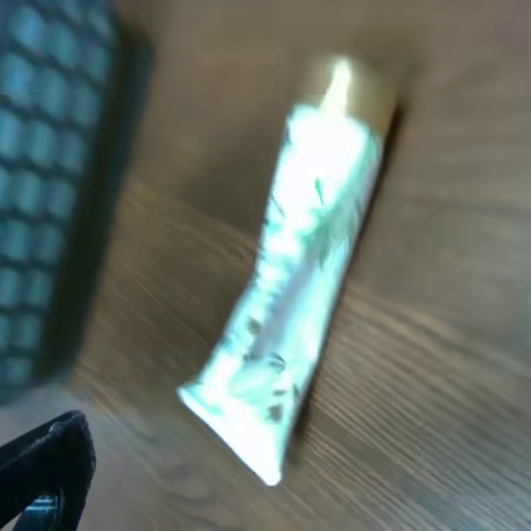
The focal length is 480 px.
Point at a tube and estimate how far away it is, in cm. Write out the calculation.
Position in the image: (295, 280)
Edges: (227, 443), (351, 59)
Size in pixels = √((351 - 227)² + (443 - 59)²) = 404 px
Physical size ≈ 20.8 cm
Depth = focal length × physical size / size in pixels = 480 × 20.8 / 404 = 24.7 cm
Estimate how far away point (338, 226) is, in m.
0.247
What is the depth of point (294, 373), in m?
0.256
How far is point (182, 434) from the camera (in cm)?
33.9
